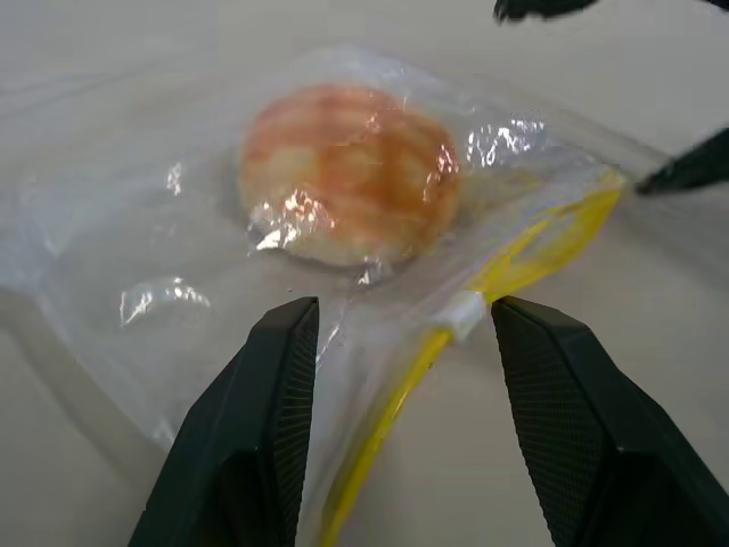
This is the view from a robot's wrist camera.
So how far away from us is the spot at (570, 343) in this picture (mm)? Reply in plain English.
As far as I can tell, the spot at (570, 343) is 72 mm from the camera.
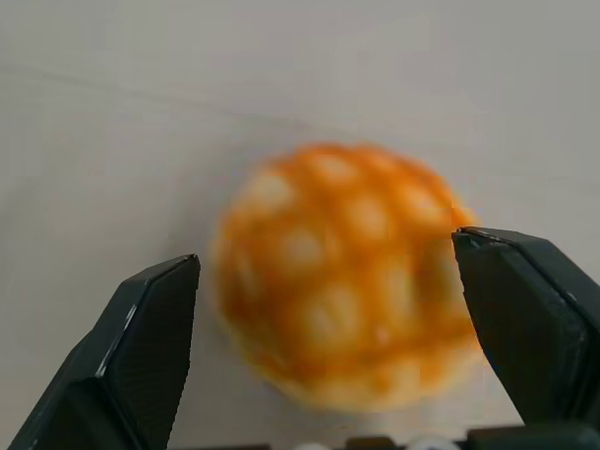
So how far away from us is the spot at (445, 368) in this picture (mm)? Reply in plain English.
As far as I can tell, the spot at (445, 368) is 94 mm from the camera.
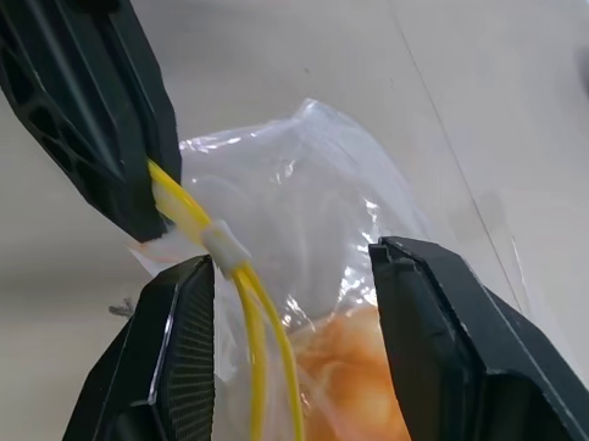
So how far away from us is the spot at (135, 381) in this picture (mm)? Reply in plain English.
As far as I can tell, the spot at (135, 381) is 61 mm from the camera.
